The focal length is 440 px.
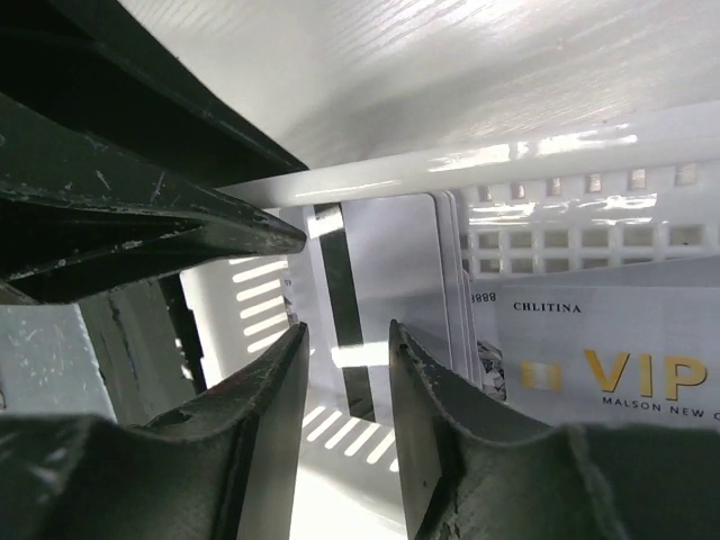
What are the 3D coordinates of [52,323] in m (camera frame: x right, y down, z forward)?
(-0.260, 0.042, 0.369)

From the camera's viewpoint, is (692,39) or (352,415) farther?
(352,415)

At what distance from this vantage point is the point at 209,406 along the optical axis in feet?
0.261

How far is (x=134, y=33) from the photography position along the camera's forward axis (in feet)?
0.328

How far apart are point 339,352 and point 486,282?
0.068m

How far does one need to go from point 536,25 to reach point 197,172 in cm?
10.1

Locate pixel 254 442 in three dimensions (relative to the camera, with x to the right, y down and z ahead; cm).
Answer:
(-1.7, 2.7, 7.0)

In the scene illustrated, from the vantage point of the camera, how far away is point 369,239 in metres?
0.148

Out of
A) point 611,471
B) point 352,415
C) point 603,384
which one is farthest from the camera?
point 352,415

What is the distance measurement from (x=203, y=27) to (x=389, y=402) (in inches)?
6.75

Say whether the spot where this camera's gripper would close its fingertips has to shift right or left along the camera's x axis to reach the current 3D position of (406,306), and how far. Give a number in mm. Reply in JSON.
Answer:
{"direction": "right", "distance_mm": 19}

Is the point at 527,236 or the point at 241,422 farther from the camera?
the point at 527,236

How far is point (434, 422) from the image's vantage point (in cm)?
7.4

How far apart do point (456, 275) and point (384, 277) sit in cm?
2.6

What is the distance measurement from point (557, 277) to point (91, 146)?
0.114 meters

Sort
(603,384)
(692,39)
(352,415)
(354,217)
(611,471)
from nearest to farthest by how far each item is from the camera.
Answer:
1. (611,471)
2. (692,39)
3. (603,384)
4. (354,217)
5. (352,415)

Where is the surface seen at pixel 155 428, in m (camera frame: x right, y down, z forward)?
(-0.031, 0.024, 0.067)

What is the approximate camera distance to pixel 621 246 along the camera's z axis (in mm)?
109

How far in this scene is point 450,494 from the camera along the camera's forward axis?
6.3 centimetres

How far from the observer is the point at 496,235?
12.3cm

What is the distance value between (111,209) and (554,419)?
0.415 feet

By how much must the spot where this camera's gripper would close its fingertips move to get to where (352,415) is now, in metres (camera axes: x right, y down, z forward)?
(0.001, 0.037, 0.027)

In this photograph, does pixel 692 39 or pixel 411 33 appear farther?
pixel 411 33

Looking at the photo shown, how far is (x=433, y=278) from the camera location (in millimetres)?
137

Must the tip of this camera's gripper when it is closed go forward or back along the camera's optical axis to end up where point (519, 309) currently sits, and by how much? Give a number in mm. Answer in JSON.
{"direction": "back", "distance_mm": 24}

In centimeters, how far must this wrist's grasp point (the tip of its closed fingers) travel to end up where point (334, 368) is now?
3.1

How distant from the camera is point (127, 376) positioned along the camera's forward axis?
0.993 feet
